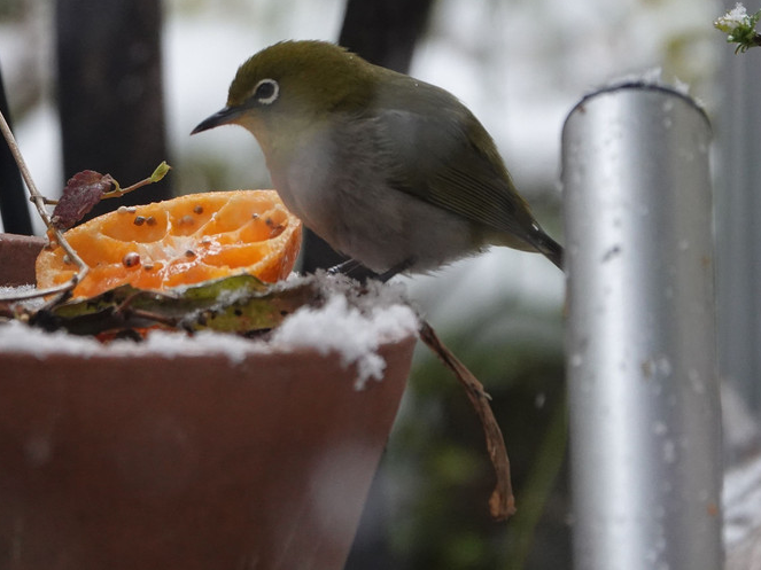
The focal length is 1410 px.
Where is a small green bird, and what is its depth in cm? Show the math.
Location: (378, 159)
Endpoints: (237, 76), (560, 265)
Apparent size = sqrt((560 - 237)**2 + (265 - 76)**2) = 374 px
True size ~ 8.8 cm
Depth = focal length * true size / apparent size = 1410 * 8.8 / 374 = 33.2 cm
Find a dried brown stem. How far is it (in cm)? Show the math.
Location: (486, 416)
Endpoints: (421, 319), (513, 513)
Apparent size = sqrt((513 - 421)**2 + (513 - 319)**2) = 215 px
True size ~ 4.7 cm
Depth = focal length * true size / apparent size = 1410 * 4.7 / 215 = 30.8 cm
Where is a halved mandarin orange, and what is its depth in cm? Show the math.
Location: (178, 243)
Endpoints: (36, 264), (300, 226)
Apparent size = sqrt((300 - 36)**2 + (264 - 226)**2) = 267 px
True size ~ 5.6 cm
Depth = focal length * true size / apparent size = 1410 * 5.6 / 267 = 29.6 cm
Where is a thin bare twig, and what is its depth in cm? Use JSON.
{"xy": [12, 142], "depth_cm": 29.6}
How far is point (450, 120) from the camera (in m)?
0.322
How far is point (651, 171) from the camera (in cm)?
23.0
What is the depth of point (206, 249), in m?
0.297
